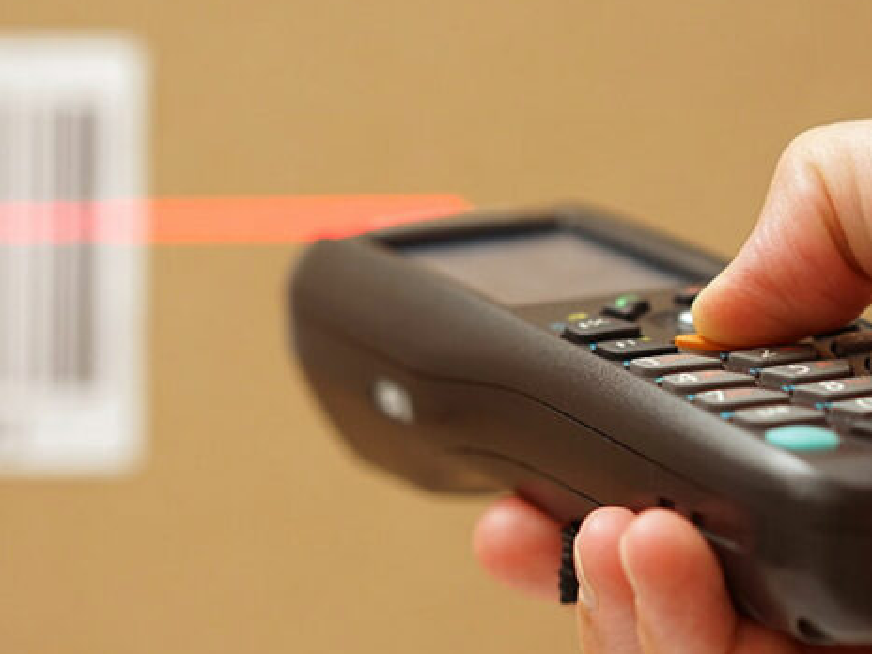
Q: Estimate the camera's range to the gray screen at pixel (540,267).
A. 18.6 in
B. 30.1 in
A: A.
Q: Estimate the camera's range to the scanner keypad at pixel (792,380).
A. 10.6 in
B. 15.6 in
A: B.
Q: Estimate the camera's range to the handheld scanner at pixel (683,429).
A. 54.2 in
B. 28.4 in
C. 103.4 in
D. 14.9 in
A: D.
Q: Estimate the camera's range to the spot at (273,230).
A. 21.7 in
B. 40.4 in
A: A.
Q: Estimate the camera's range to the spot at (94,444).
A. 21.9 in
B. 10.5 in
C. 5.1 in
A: A.
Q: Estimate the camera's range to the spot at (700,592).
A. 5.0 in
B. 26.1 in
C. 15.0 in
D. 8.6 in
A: C.
